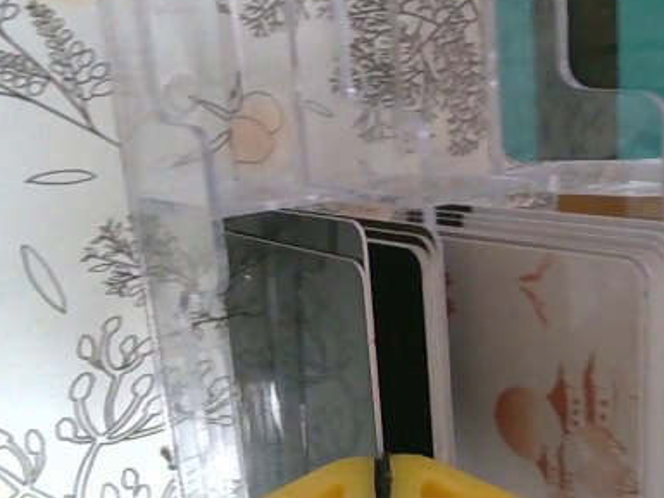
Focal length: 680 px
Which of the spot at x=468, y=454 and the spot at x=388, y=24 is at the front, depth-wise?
the spot at x=468, y=454

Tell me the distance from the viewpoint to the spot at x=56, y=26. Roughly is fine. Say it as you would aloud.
twelve centimetres

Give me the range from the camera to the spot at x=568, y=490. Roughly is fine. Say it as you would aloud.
ten centimetres

